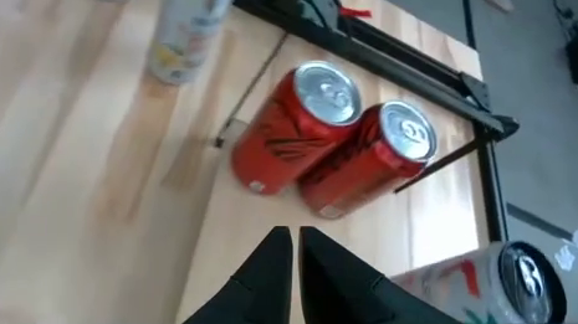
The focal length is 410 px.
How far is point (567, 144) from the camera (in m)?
2.478
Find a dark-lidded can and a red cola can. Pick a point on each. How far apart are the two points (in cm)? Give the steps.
Dark-lidded can: pixel (496, 287), depth ≈ 23.3 cm
Red cola can: pixel (311, 111), depth ≈ 27.0 cm
Difference in the image plane ≈ 15.0 cm
Depth difference = 27.0 − 23.3 = 3.7 cm
Distance = √(difference in the image plane² + depth difference²) = √(15.0² + 3.7²) = 15.4 cm
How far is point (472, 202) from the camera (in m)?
0.562
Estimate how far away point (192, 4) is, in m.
0.341
